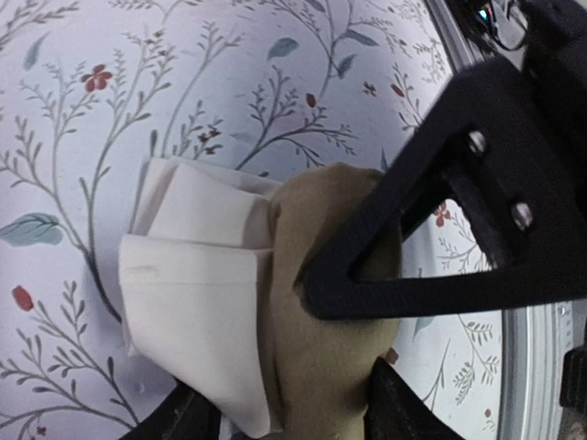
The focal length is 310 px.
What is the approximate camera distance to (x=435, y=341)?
0.455 ft

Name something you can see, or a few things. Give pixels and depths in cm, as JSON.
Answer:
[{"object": "tan-beige underwear", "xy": [326, 339], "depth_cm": 8.4}]

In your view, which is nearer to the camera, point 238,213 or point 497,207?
point 497,207

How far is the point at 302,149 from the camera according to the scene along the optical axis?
0.445 ft

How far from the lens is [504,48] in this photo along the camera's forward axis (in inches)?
12.52

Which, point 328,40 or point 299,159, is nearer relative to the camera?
point 299,159

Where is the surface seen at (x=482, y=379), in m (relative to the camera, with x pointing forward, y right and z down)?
(0.148, 0.117, 0.100)

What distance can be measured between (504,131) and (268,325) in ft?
0.278

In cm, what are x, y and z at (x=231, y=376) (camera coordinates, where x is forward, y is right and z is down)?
(8.2, -1.7, 4.7)

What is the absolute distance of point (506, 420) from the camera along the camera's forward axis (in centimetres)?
17.1

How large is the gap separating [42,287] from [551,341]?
1.137 feet

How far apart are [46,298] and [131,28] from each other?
0.122 metres

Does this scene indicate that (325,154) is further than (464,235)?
No

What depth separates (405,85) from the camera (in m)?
0.185

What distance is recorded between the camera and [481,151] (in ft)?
0.221

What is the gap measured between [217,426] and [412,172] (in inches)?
3.88

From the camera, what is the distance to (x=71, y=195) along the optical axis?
0.300 ft

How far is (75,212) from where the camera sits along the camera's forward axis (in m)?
0.091
